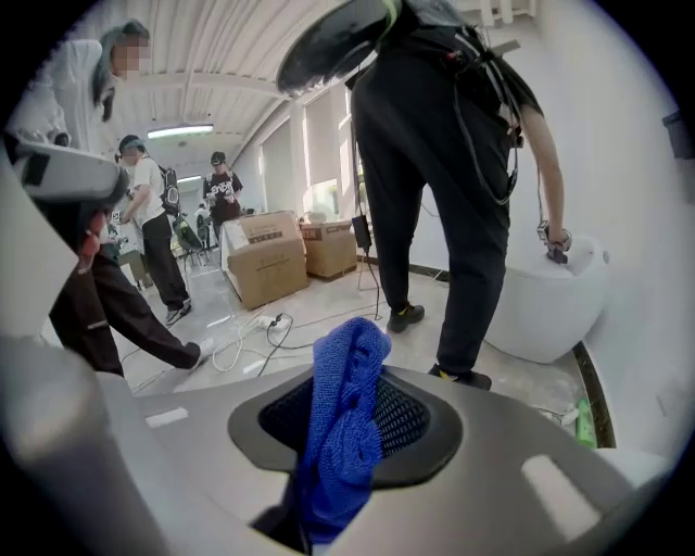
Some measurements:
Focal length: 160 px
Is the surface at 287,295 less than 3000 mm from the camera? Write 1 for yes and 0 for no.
1
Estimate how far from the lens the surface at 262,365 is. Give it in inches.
The depth is 26.6 in.
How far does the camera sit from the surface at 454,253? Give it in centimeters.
35.7 cm, roughly.
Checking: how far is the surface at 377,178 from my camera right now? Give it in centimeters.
Somewhere near 47.6 cm.
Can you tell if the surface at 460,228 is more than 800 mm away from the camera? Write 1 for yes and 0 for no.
0
